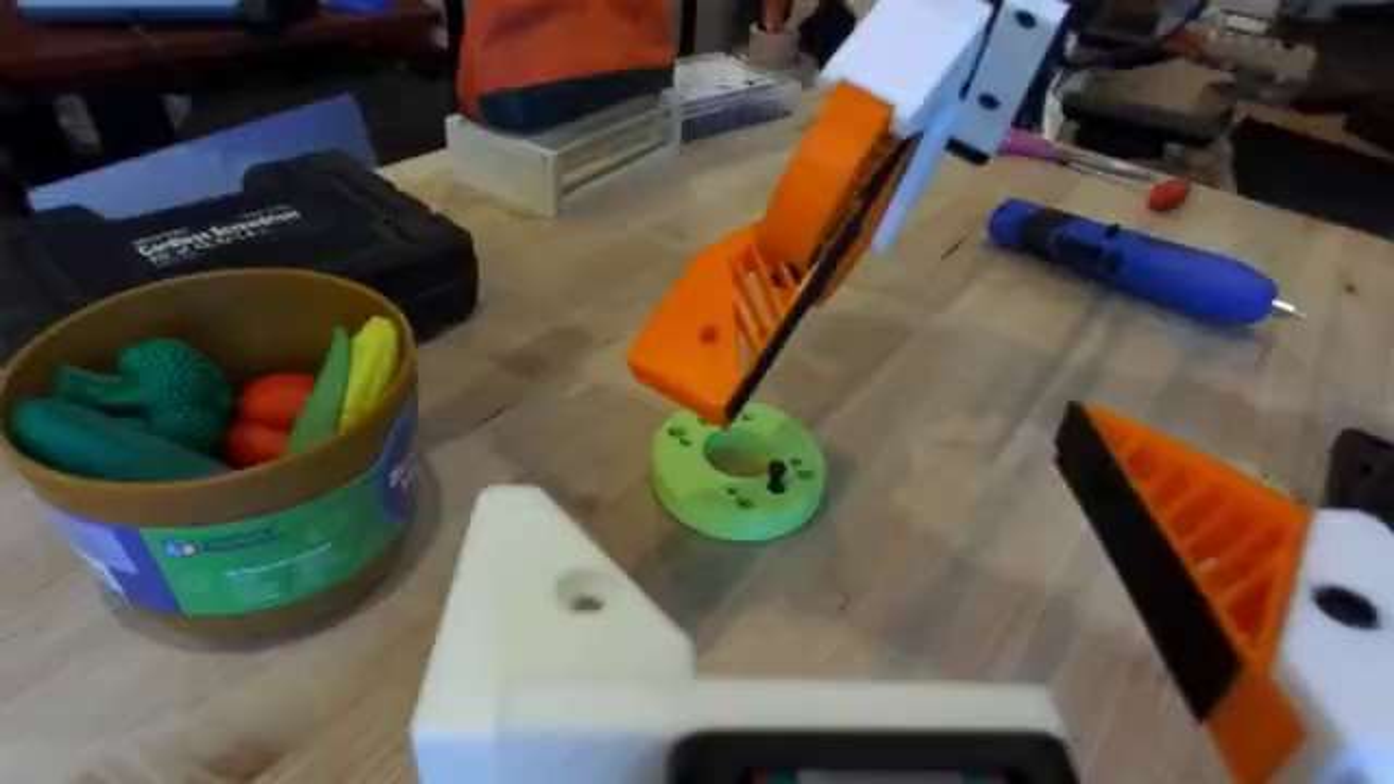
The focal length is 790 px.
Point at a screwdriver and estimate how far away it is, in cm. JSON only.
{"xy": [1203, 284], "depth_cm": 56.2}
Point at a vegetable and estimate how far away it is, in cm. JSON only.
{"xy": [166, 390], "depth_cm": 29.8}
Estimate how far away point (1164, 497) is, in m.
0.138
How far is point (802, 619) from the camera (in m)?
0.346
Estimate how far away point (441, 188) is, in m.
0.648
